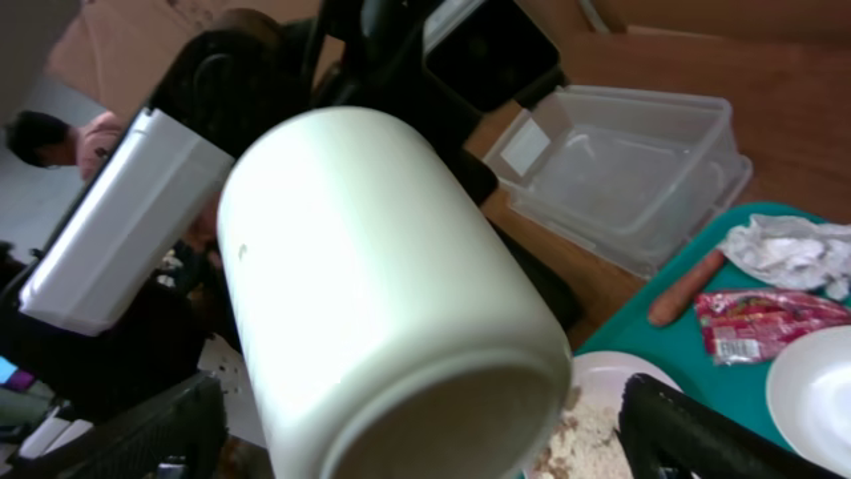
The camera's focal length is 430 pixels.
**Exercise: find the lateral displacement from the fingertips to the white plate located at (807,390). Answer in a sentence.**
The horizontal offset in the image from the tool tip to the white plate located at (807,390) is 29.7 cm right.

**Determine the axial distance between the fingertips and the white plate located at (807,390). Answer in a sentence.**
Projected onto the approach axis, the distance from the fingertips to the white plate located at (807,390) comes to 18.2 cm.

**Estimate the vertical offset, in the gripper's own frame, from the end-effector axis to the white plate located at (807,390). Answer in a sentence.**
The up/down offset of the white plate located at (807,390) from the tool axis, in the tool frame, is 17.3 cm down.

